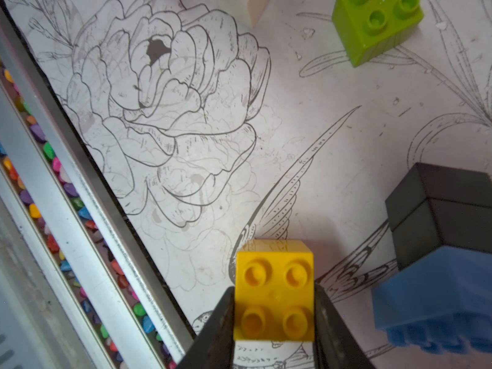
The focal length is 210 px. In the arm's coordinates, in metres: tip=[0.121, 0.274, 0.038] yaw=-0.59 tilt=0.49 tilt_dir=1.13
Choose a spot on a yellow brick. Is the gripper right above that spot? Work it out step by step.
Yellow brick: at (273, 271)
Spot straight below the gripper: (275, 299)
Offset right in the picture ≈ 0.000 m
Offset up in the picture ≈ 0.016 m
Picture right, in the arm's axes = (cos(yaw), sin(yaw)) = (cos(-0.59), sin(-0.59)) = (0.831, -0.556)
Picture up, in the arm's axes = (-sin(yaw), cos(yaw)) = (0.556, 0.831)
Move = offset right · picture right + offset up · picture up = 0.000 · (0.831, -0.556) + 0.016 · (0.556, 0.831) = (0.009, 0.013) m
Goal = tip + move = (0.121, 0.274) + (0.009, 0.013) = (0.130, 0.287) m
Distance to move = √(0.009² + 0.013²) = 0.016 m
Lined up (within 0.02 m)? 0.016 < 0.02, so yes
